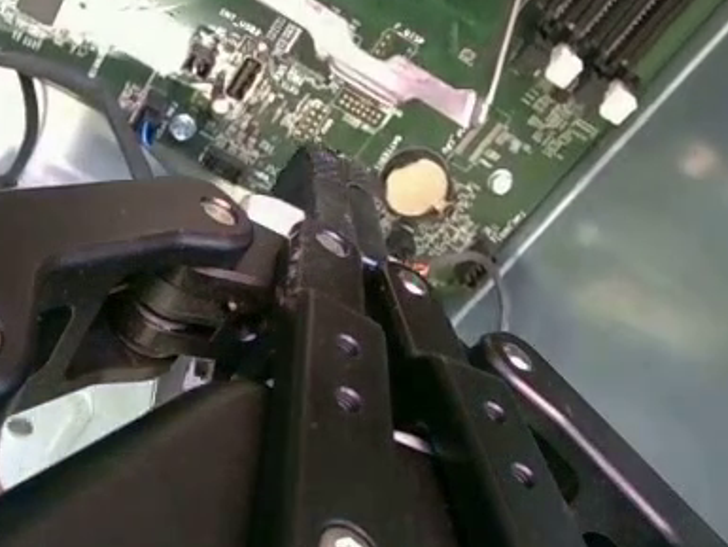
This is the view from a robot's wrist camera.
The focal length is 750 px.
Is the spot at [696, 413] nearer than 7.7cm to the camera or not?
No
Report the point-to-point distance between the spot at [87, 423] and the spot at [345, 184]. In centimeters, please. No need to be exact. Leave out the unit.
8
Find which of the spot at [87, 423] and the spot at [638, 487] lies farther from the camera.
spot at [87, 423]
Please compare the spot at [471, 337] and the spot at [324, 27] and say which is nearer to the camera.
spot at [324, 27]
